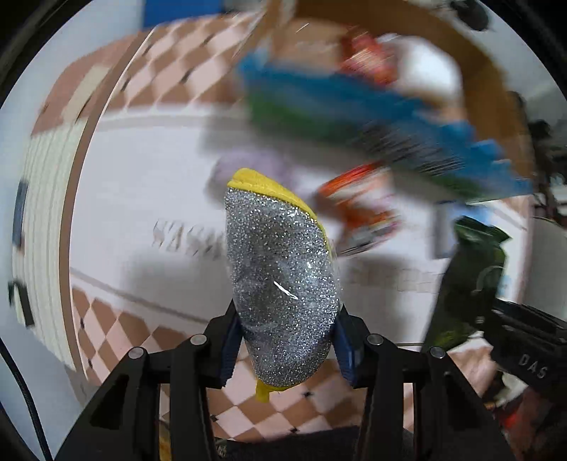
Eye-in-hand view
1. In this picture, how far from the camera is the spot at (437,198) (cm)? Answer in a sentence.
The depth of the spot at (437,198) is 26.4 cm.
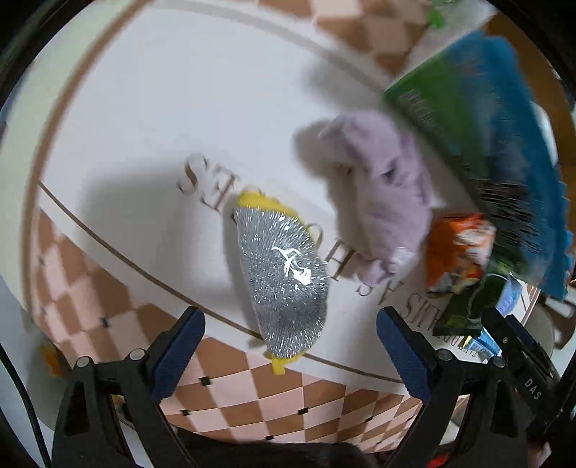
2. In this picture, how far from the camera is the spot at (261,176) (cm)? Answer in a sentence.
The depth of the spot at (261,176) is 13.9 cm.
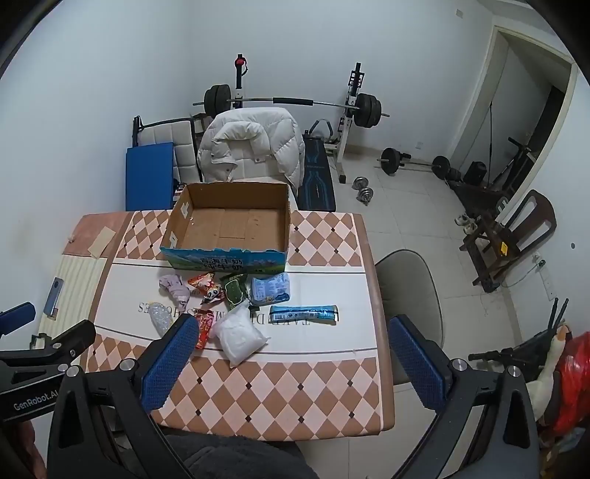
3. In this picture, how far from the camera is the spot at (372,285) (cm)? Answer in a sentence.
The depth of the spot at (372,285) is 71.9 cm.
